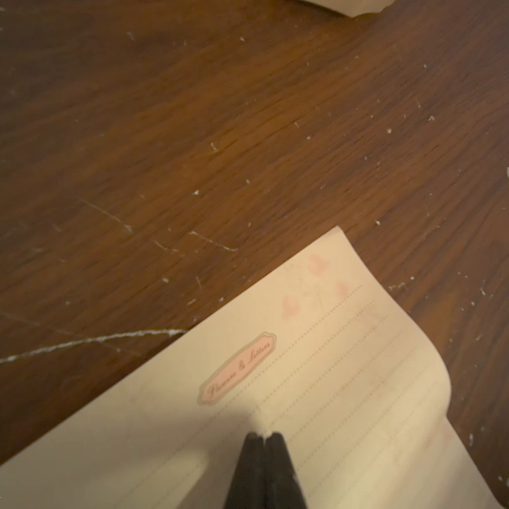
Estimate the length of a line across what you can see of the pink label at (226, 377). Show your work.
Physical size ~ 3.3 cm
Opposite edges: (199, 403), (273, 334)
Size in pixels = sqrt((273 - 199)**2 + (403 - 334)**2) = 101 px
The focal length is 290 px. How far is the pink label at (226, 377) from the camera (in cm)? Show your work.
Depth = focal length * physical size / size in pixels = 290 * 3.3 / 101 = 9.5 cm
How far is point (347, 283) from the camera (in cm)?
12.5
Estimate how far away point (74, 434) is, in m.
0.078
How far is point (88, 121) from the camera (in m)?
0.094
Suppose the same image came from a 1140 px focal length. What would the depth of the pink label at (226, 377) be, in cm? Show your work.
Depth = focal length * physical size / size in pixels = 1140 * 3.3 / 101 = 37.2 cm
